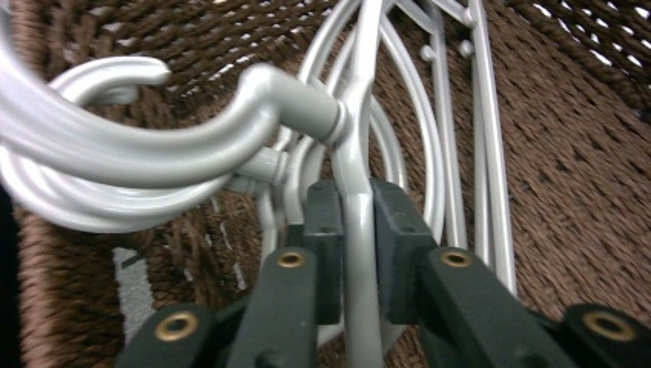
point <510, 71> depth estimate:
8.4 inches
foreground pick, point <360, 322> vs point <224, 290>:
point <360, 322>
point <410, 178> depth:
8.1 inches
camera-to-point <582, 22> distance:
7.7 inches
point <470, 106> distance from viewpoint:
8.3 inches
